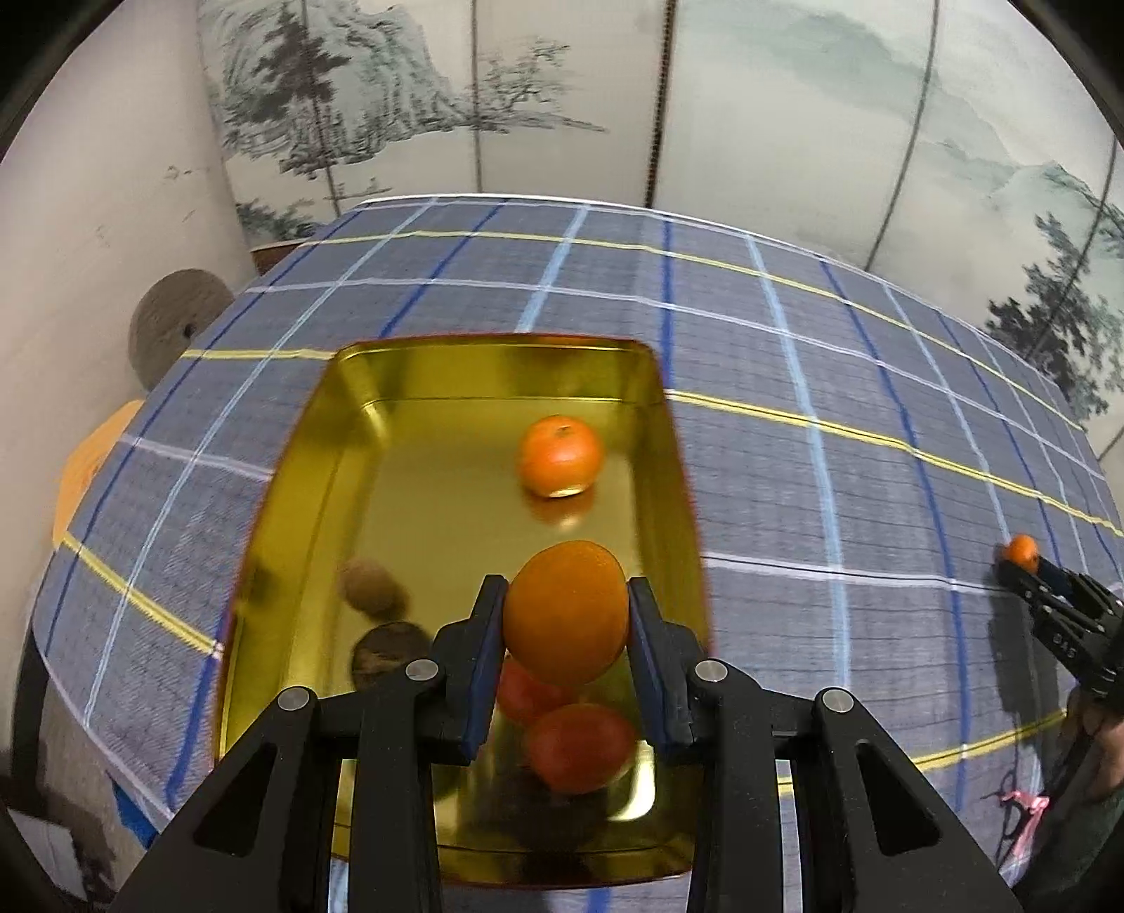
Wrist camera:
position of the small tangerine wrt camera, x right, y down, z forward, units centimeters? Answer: (-0.1, -0.9, 19.6)
